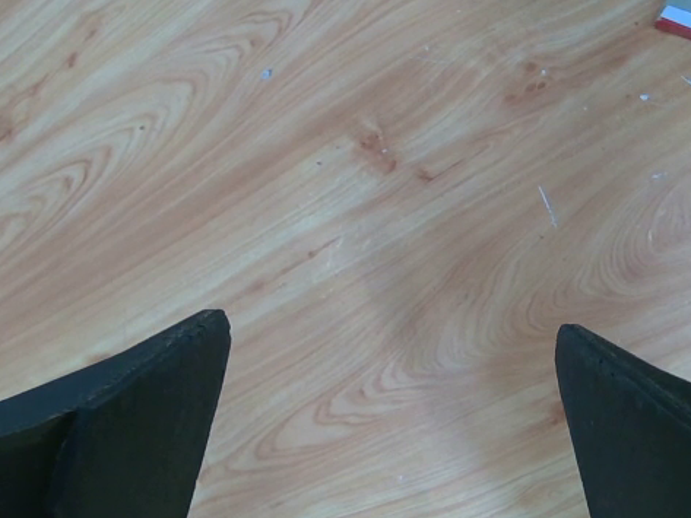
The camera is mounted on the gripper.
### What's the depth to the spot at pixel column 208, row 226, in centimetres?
About 34.3 centimetres from the camera.

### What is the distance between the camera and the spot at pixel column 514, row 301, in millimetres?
The camera is 288 millimetres from the spot at pixel column 514, row 301.

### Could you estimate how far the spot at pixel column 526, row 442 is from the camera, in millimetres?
About 285 millimetres.

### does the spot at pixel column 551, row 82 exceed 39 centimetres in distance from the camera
no

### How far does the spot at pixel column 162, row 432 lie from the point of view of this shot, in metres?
Roughly 0.113 metres from the viewpoint.

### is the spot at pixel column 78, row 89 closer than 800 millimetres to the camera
yes

